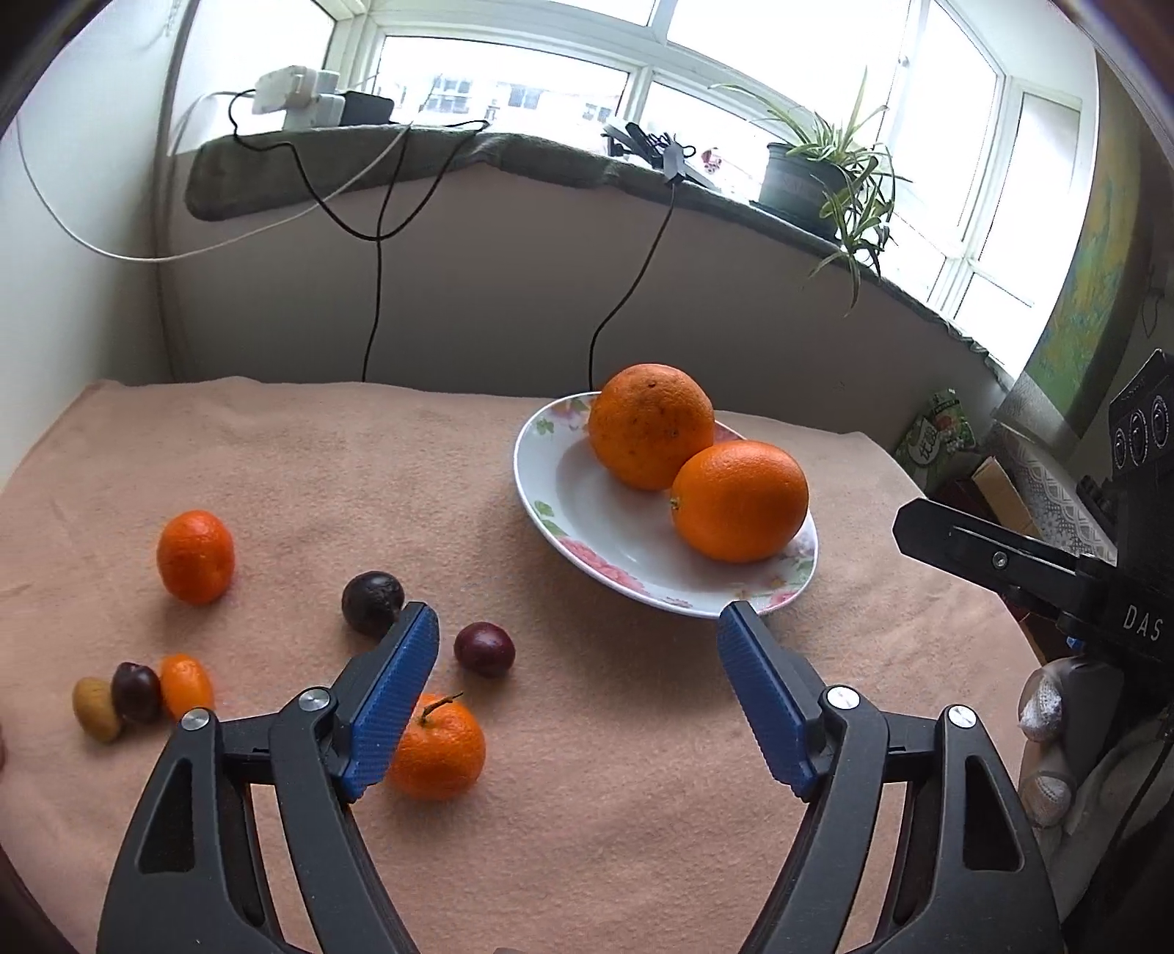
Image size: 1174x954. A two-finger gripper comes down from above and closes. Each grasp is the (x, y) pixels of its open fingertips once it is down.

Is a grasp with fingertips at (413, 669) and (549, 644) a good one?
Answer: Yes

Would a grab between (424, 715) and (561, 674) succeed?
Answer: No

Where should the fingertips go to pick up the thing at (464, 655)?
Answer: [[426, 647], [540, 663]]

